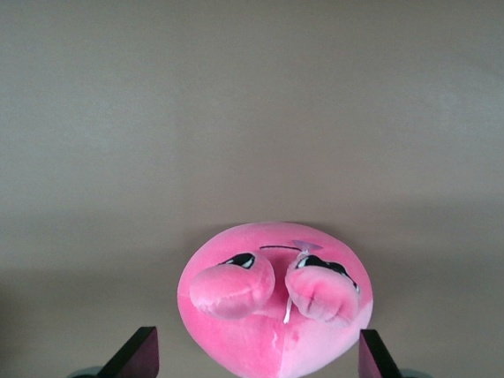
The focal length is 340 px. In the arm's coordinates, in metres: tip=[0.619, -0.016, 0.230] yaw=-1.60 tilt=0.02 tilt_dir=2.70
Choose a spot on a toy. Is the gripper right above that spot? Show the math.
Toy: at (275, 295)
Where the gripper would land: (267, 293)
Gap right in the picture: about 0.004 m
Gap up in the picture: about -0.011 m
Picture right, in the arm's axes = (cos(yaw), sin(yaw)) = (cos(-1.60), sin(-1.60)) = (-0.029, -1.000)
Picture up, in the arm's axes = (-sin(yaw), cos(yaw)) = (1.000, -0.029)
Move = gap right * picture right + gap up * picture up = 0.004 * (-0.029, -1.000) + (-0.011) * (1.000, -0.029) = (-0.011, -0.004) m
Goal = tip + move = (0.619, -0.016) + (-0.011, -0.004) = (0.608, -0.020) m
Length of the move = sqrt((-0.011)^2 + (-0.004)^2) = 0.012 m
Lined up (within 0.02 m)? 0.012 < 0.02, so yes
